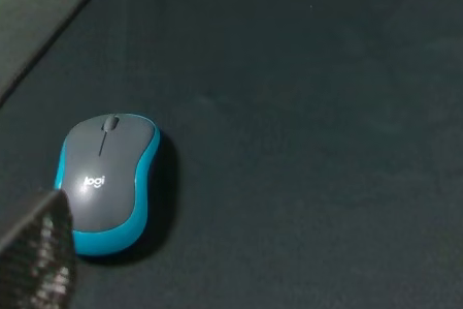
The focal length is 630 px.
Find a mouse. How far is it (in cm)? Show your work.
Location: (109, 150)
Endpoints: (92, 256), (115, 114)
Size in pixels = sqrt((115 - 92)^2 + (256 - 114)^2) = 144 px
Actual size ≈ 8.7 cm
Depth = focal length * actual size / size in pixels = 630 * 8.7 / 144 = 38.1 cm
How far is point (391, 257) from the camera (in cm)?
37.4
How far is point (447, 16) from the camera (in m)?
0.51
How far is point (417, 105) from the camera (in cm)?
44.7
